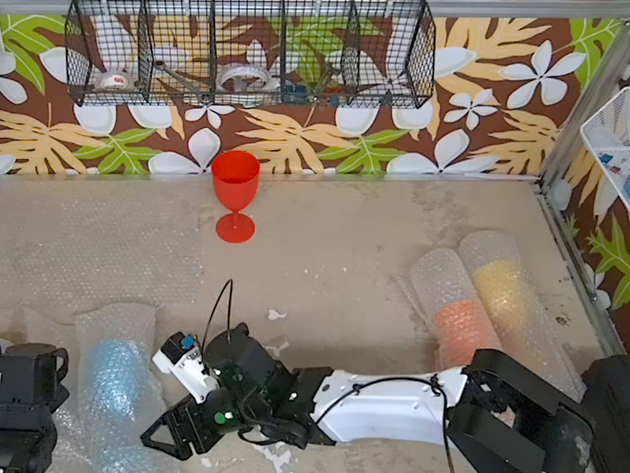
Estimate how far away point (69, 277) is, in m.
1.07
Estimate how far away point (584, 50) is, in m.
1.04
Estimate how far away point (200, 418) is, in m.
0.76
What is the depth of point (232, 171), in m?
1.02
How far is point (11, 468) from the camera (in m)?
0.57
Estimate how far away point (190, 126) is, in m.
1.18
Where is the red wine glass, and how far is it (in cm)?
(235, 172), 101.5 cm
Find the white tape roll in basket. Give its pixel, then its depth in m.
(235, 78), 0.979 m
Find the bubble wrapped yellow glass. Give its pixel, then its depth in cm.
(521, 327), 91.7 cm
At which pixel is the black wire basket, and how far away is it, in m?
(162, 38), 0.995 m
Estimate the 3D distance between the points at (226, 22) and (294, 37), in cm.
11.3
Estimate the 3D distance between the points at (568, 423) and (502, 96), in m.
0.77
